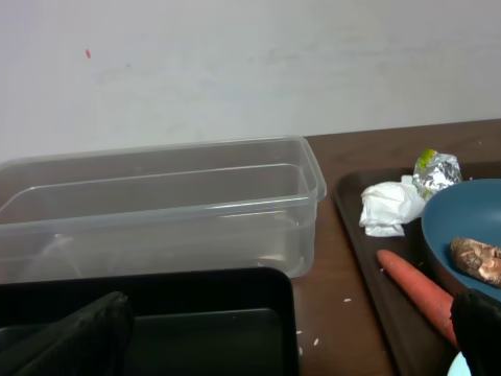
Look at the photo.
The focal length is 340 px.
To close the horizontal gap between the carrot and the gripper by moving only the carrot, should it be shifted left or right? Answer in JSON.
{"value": "left"}
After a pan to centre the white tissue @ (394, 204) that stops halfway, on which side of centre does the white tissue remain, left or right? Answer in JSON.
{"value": "right"}
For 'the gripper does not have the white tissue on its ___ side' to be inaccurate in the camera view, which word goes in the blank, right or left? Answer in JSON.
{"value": "right"}
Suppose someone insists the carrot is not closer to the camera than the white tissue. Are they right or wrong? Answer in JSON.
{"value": "wrong"}
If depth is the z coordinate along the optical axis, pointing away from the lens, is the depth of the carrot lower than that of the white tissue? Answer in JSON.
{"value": "yes"}
